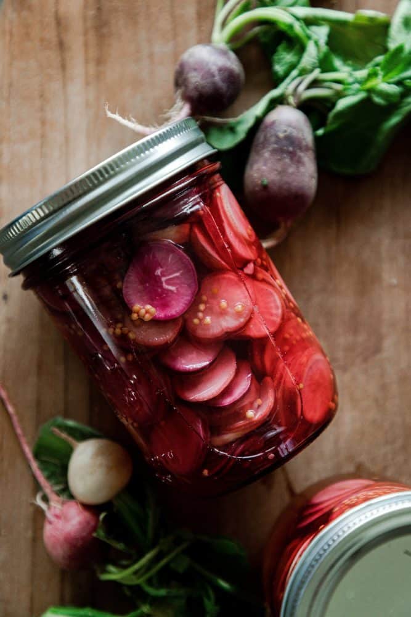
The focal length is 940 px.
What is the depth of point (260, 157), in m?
0.380
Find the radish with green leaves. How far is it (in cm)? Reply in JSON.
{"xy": [199, 85], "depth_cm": 37.7}
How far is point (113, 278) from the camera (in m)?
0.337
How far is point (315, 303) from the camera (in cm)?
40.6
